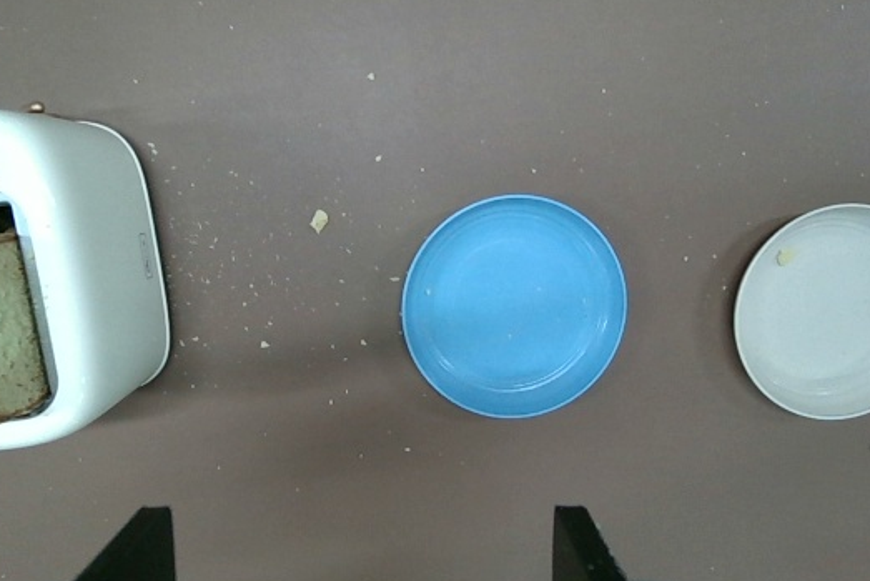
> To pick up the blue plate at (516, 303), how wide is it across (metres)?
Approximately 0.200 m.
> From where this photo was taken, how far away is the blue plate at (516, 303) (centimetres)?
Approximately 57.9 cm.
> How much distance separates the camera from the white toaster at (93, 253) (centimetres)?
Approximately 43.4 cm.
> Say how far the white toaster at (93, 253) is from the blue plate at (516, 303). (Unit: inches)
Approximately 13.6 in.
